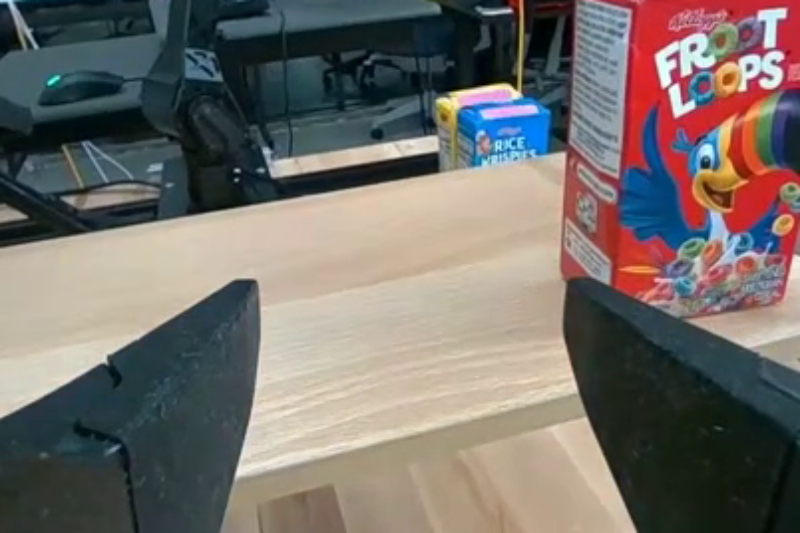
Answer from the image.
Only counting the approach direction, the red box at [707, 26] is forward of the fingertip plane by 10.6 centimeters.
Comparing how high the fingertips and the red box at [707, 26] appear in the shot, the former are lower.
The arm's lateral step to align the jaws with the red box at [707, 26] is 9.5 centimeters to the right.
